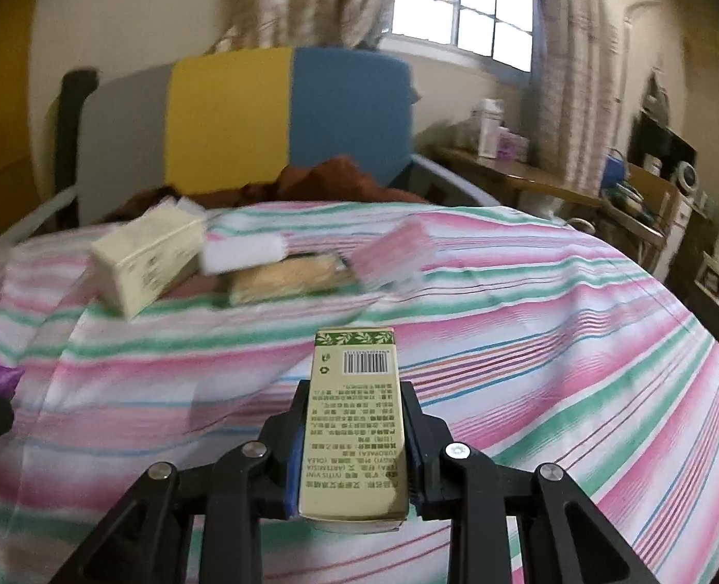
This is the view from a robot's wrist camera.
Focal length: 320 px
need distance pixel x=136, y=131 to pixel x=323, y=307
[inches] 37.1in
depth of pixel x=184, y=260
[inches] 9.5in
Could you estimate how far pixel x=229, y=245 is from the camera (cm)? 20.1cm
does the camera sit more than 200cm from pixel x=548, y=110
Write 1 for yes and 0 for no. 0
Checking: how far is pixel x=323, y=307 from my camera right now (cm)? 24.1cm
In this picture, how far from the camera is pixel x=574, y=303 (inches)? 10.9in
